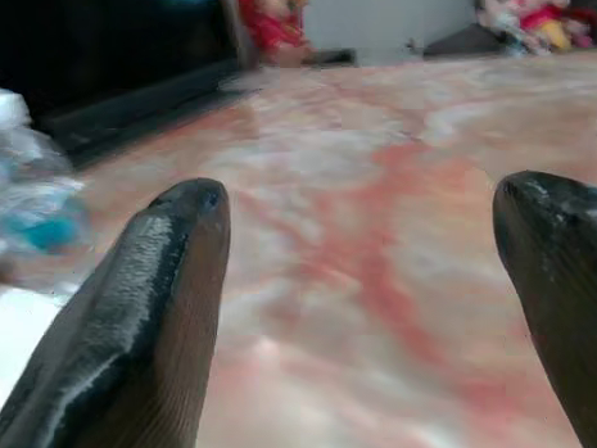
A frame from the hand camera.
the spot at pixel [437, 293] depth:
29.7 cm
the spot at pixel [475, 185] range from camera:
41.4 cm
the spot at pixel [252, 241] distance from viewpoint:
39.2 cm
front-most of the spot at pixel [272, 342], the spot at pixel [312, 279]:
The spot at pixel [272, 342]
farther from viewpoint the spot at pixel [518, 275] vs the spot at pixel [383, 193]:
The spot at pixel [383, 193]
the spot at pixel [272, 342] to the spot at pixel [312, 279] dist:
6.0 cm
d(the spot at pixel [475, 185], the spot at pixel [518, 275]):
34.3 cm
